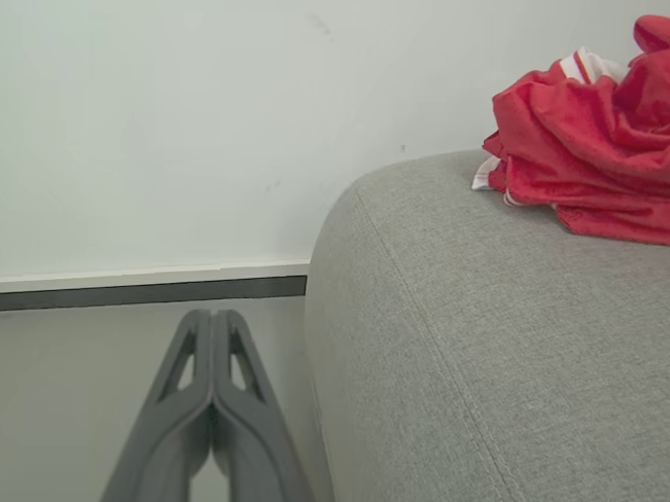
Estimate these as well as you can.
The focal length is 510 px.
The estimated depth of the point at x=666, y=253 from the camera is 13.4 inches.
The estimated distance from the point at x=666, y=253 to the point at x=588, y=483 is 6.6 inches.
The point at x=43, y=179 sits deeper in the scene than the point at x=588, y=483, by 18.4 inches.
